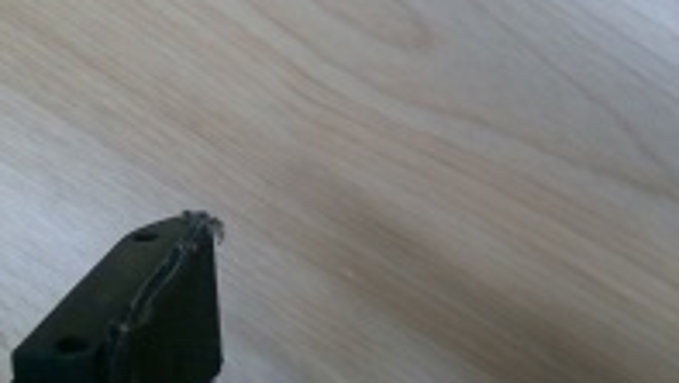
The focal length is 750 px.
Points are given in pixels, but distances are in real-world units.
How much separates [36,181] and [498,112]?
0.082 meters

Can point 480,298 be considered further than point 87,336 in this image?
Yes

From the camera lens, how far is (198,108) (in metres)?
0.133

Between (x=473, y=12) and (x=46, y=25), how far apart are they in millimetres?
75

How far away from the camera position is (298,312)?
0.128m

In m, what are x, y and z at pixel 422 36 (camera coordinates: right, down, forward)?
(0.014, -0.026, 0.129)

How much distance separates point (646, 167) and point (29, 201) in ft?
0.351

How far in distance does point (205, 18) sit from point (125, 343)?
0.077 meters

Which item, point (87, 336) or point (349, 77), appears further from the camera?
point (349, 77)

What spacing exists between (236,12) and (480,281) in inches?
2.47

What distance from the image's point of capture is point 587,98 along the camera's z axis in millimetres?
124

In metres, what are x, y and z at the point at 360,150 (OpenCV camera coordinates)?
(0.004, -0.007, 0.129)

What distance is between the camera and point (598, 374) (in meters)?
0.121

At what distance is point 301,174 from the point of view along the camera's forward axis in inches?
5.12

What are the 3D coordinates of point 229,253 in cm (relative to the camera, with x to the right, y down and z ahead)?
(-1.9, 1.1, 13.1)

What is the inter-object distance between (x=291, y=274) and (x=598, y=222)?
0.172ft

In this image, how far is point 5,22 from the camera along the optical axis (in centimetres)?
14.0

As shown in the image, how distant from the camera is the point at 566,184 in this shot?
123 millimetres

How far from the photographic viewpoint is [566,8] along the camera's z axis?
0.412 feet

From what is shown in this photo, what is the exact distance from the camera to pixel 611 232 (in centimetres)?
12.2
